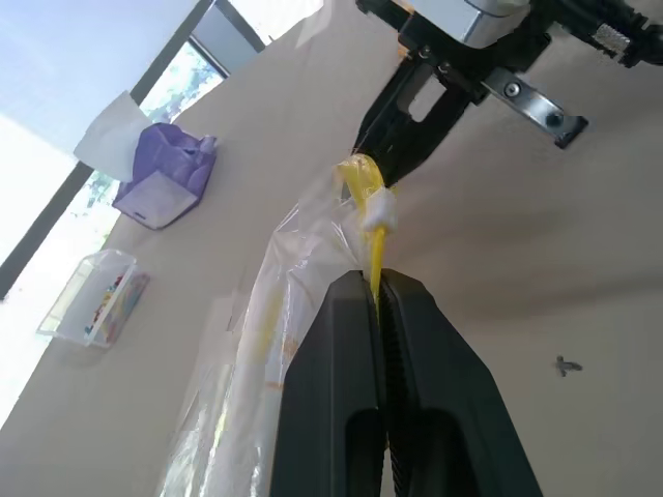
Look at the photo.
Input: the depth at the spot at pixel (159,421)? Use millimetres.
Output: Approximately 282 mm.
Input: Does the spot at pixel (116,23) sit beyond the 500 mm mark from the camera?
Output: Yes
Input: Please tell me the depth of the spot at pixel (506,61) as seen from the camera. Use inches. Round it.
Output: About 7 in.
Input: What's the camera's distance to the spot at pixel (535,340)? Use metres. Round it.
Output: 0.15 m.
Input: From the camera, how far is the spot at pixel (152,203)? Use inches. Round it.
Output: Roughly 18 in from the viewpoint.
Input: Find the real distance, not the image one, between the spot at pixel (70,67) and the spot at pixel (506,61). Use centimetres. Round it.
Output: Around 93 cm.
